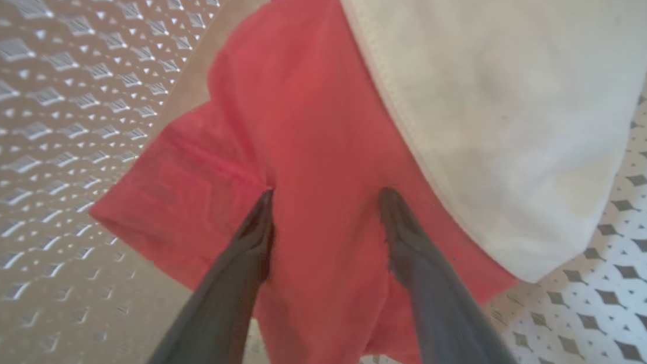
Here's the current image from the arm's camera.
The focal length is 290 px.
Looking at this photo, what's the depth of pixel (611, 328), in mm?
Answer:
roughly 108 mm
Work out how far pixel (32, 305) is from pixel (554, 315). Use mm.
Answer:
roughly 225 mm
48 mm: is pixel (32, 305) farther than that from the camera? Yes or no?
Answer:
yes
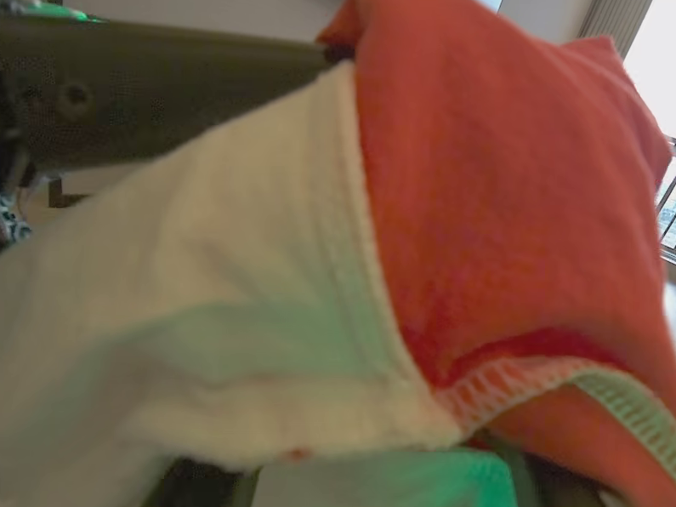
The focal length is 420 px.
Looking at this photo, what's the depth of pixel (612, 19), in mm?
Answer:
roughly 3023 mm
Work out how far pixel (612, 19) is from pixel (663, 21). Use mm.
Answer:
roughly 388 mm
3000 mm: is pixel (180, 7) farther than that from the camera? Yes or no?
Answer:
no
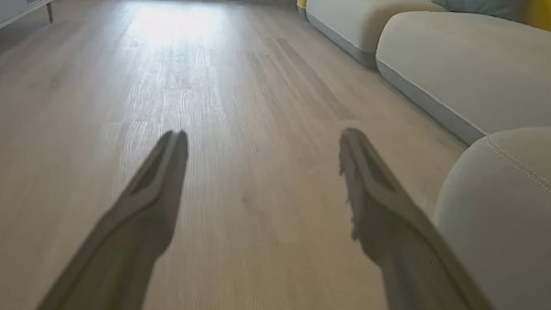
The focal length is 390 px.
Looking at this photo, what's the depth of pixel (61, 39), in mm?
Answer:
roughly 2040 mm
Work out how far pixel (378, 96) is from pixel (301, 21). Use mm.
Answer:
roughly 1484 mm
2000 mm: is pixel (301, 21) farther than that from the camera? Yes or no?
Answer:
yes
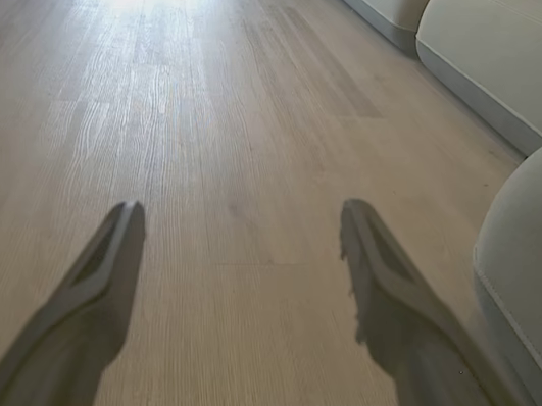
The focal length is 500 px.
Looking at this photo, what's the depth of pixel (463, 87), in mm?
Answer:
roughly 1499 mm
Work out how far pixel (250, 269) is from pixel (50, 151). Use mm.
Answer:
roughly 535 mm
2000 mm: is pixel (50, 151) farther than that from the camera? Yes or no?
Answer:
no
